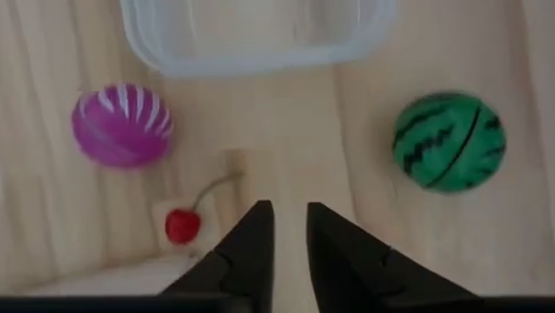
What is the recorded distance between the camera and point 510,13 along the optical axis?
27.7 cm

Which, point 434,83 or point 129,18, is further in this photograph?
point 434,83

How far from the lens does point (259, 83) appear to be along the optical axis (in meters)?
0.262

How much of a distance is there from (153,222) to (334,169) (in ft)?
0.426

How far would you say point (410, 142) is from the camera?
0.222 meters

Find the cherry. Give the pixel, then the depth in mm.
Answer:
[183, 225], 248 mm

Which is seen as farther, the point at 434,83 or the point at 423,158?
the point at 434,83

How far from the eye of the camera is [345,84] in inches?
10.54

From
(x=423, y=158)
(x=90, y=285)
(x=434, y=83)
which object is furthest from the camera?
(x=434, y=83)

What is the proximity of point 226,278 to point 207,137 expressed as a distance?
0.203 metres

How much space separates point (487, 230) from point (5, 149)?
0.342m

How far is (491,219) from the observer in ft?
0.919

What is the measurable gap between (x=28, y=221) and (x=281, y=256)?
0.175m

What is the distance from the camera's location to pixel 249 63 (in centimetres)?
17.9

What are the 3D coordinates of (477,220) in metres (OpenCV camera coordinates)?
(0.143, 0.046, 0.279)

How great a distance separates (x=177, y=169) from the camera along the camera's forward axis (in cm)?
25.9

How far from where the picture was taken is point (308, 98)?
0.871ft

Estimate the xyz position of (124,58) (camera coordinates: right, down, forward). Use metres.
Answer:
(-0.104, -0.067, 0.253)
